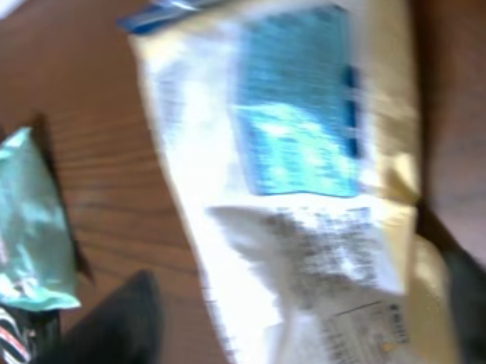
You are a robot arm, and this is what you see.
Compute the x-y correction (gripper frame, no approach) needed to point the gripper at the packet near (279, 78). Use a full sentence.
The in-plane displacement from the gripper axis to the packet near (279, 78) amounts to 0.3 cm to the left and 2.6 cm up.

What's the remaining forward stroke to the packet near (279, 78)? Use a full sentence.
Counting only the direction the gripper points, the packet near (279, 78) is ahead of the jaw tips by 6.9 cm.

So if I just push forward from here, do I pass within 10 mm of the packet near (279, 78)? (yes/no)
no

